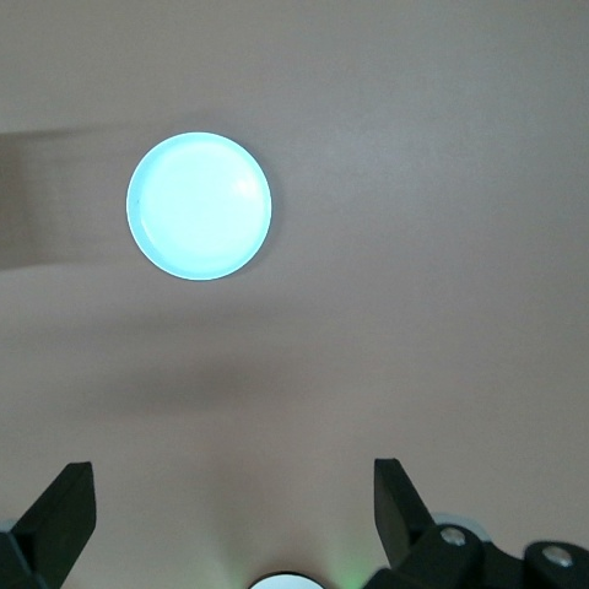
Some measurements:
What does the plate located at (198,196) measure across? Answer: roughly 186mm
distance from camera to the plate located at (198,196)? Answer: roughly 613mm
